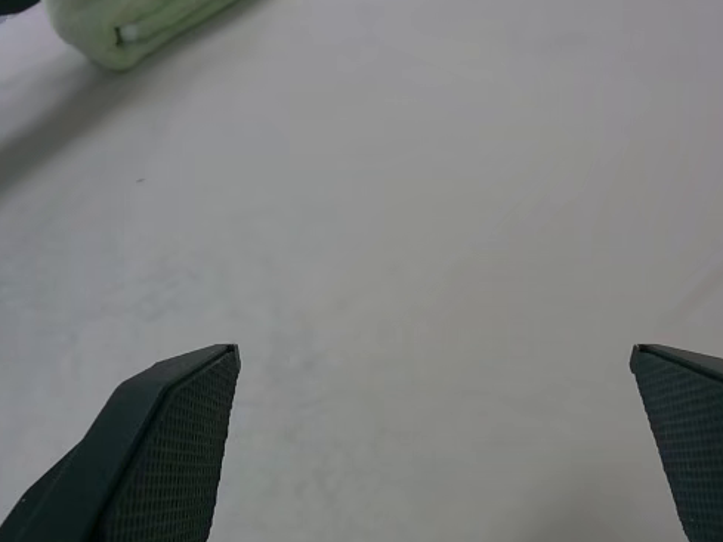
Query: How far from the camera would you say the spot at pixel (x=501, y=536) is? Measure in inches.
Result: 5 inches.
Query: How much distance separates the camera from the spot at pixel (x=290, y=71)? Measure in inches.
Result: 13 inches.
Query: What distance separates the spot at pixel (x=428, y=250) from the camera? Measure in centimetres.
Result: 20 centimetres.
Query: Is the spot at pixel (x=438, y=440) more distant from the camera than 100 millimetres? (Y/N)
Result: Y.
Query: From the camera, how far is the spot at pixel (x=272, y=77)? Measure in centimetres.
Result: 32 centimetres.
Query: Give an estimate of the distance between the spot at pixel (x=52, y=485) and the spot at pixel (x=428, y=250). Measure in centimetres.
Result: 15 centimetres.
